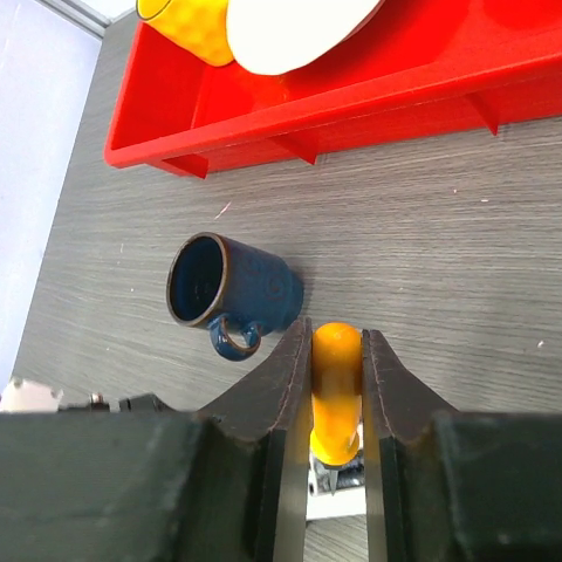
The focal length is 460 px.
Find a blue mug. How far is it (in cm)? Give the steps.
Location: (226, 286)
Edges: (204, 328), (261, 252)
Apparent span = √((261 - 204)² + (328 - 252)²) = 95 px
Actual span ≈ 6.3 cm
Distance = focal length · actual span / apparent span = 460 · 6.3 / 95 = 30.5 cm
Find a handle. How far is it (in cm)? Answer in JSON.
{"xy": [230, 350], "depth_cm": 28.5}
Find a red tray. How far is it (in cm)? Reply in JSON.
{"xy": [434, 67], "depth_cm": 21.9}
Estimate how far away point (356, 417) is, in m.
0.14
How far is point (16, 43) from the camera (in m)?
0.70
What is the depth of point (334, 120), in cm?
26.6
